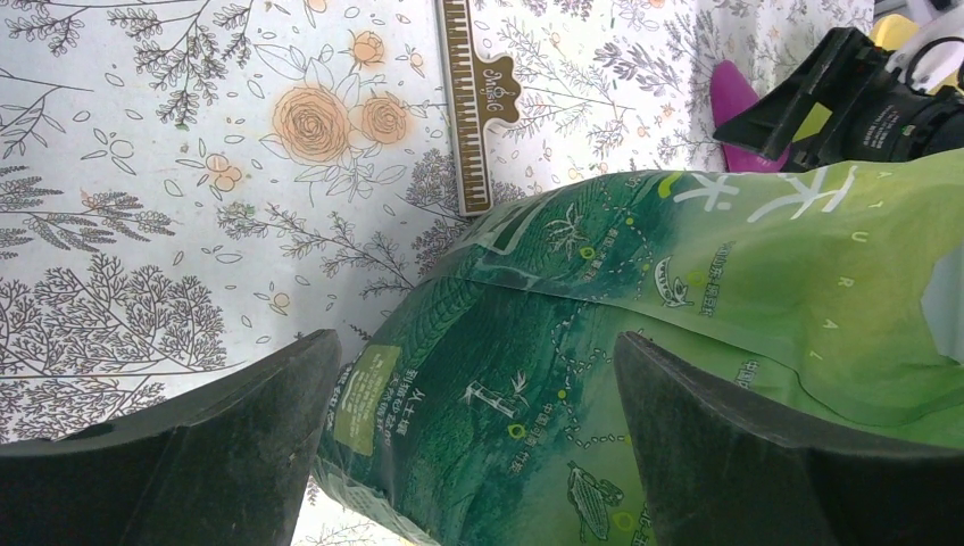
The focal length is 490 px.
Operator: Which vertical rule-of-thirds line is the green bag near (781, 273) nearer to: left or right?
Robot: right
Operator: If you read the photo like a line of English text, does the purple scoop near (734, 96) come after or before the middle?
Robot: after
